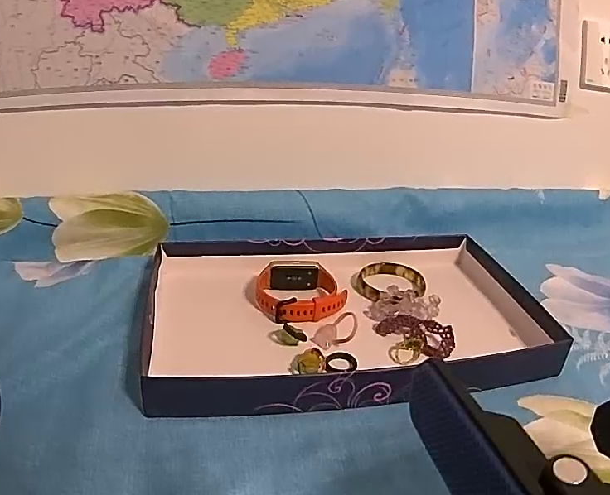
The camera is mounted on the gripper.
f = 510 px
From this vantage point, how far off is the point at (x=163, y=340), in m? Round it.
Estimated at 0.35 metres.
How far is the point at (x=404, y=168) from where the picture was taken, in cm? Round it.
I'd say 57 centimetres.
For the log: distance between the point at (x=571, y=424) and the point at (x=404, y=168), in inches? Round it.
About 14 inches, straight-line.
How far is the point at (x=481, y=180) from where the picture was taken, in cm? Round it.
It's about 60 centimetres away.
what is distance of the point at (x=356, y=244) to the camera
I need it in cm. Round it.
It's 47 centimetres away.
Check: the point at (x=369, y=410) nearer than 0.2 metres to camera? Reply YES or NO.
NO
